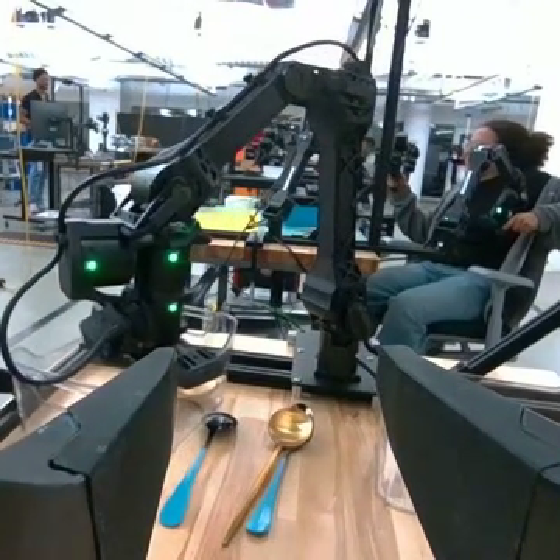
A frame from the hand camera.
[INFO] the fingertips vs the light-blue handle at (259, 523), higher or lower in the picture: Higher.
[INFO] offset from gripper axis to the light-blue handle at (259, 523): 0.9 cm to the right / 29.6 cm down.
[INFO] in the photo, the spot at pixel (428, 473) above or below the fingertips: Below.
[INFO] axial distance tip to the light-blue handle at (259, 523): 25.0 cm.
